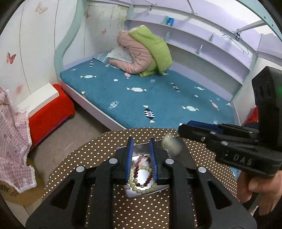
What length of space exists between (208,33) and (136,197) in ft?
5.231

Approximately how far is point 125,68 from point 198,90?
89.9 cm

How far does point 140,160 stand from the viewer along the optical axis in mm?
176

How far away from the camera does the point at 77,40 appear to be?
2.818 feet

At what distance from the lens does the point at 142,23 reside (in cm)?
118.3

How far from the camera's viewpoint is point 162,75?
124.3cm

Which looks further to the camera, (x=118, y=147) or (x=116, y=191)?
(x=118, y=147)

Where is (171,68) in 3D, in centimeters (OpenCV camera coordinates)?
(44.4, -65.3, 144.0)

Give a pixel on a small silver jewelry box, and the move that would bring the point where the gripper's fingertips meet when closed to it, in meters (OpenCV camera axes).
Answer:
(143, 176), offset (0.004, 0.068, 0.024)

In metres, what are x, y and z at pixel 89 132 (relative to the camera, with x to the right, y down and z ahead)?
(-0.521, 0.195, 0.999)

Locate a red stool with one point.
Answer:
(51, 112)

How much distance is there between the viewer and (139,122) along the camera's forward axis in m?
0.685

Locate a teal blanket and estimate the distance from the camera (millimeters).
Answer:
(158, 95), 931 millimeters

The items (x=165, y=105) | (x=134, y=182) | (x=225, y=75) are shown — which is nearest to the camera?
(x=134, y=182)

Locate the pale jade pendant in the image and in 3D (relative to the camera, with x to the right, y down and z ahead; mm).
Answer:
[171,145], at (61, 64, 207)

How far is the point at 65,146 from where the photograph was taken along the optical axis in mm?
826

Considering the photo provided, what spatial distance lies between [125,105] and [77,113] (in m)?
0.733

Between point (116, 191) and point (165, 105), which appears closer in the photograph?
point (116, 191)

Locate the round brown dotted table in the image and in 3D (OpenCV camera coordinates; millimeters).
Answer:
(105, 153), at (-84, 94, 234)

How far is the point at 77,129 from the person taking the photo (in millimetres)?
984

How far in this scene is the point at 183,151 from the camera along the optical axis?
0.655ft

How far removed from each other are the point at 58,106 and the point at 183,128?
3.522 feet

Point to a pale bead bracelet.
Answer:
(138, 191)
